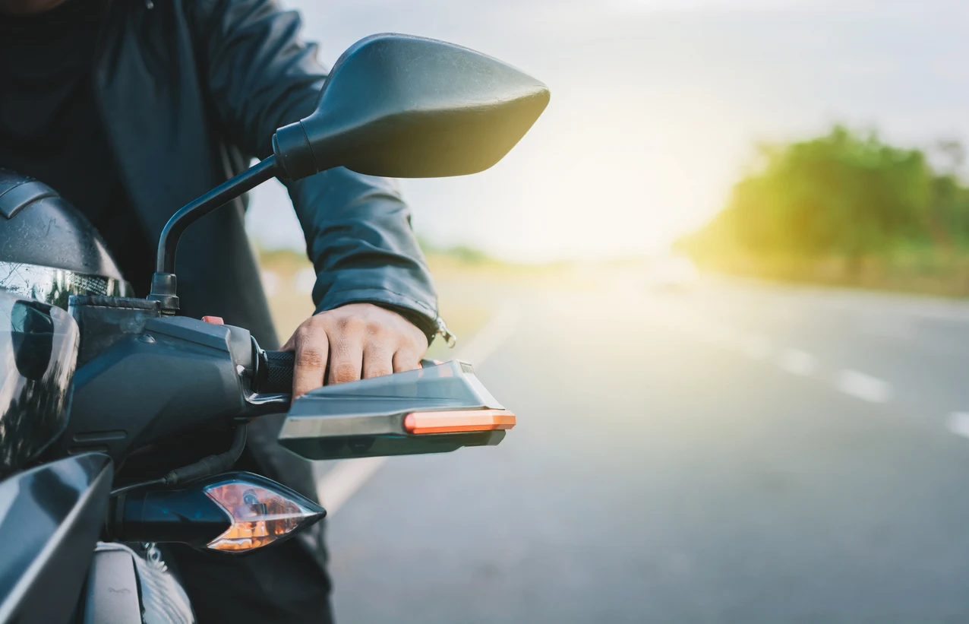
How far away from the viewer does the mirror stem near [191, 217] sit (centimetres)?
85.2cm
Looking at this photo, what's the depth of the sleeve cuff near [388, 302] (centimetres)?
94.3cm
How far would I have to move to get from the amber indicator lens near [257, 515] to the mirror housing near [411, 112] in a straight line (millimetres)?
273mm
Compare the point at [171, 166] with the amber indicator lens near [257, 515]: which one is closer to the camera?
the amber indicator lens near [257, 515]
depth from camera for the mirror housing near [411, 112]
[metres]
0.828m
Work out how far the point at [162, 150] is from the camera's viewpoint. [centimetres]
111.9cm
